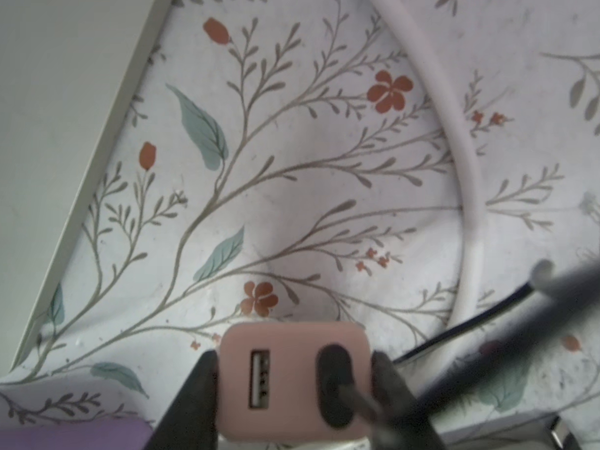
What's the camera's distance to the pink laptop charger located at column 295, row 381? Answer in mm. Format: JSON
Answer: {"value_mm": 82}
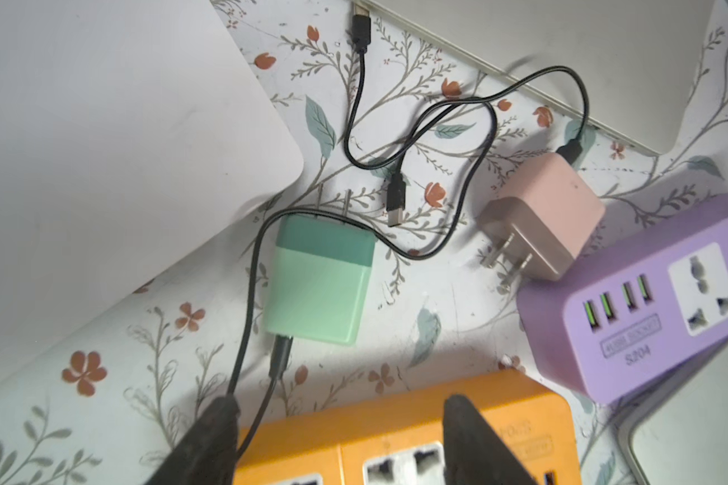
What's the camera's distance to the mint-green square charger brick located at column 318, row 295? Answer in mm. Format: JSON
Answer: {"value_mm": 154}
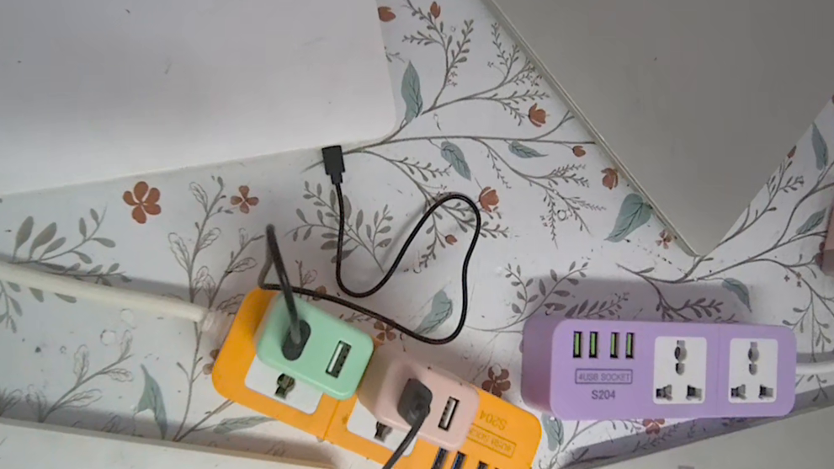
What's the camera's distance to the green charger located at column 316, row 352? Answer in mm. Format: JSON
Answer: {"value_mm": 207}
